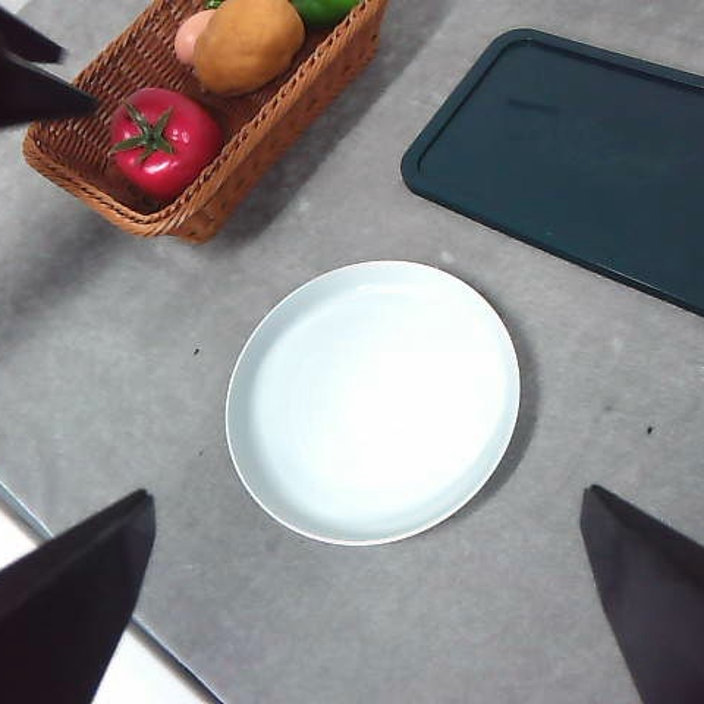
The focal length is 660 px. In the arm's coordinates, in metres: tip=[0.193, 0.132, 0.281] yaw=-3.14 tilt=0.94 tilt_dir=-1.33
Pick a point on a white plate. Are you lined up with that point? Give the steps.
White plate: at (376, 398)
Spot straight below the gripper: (516, 656)
Gap right in the image ~ -0.070 m
Gap up in the image ~ 0.147 m
Image right, in the arm's axes = (cos(yaw), sin(yaw)) = (cos(-3.14), sin(-3.14)) = (-1.000, -0.002)
Image up, in the arm's axes = (-sin(yaw), cos(yaw)) = (0.002, -1.000)
Move = gap right * image right + gap up * image up = -0.070 * (-1.000, -0.002) + 0.147 * (0.002, -1.000) = (0.070, -0.147) m
New position = tip + move = (0.193, 0.132) + (0.070, -0.147) = (0.263, -0.015) m
Length of the move = sqrt(0.070**2 + (-0.147)**2) = 0.163 m
Lined up (within 0.02 m)? 0.163 >= 0.02, so no
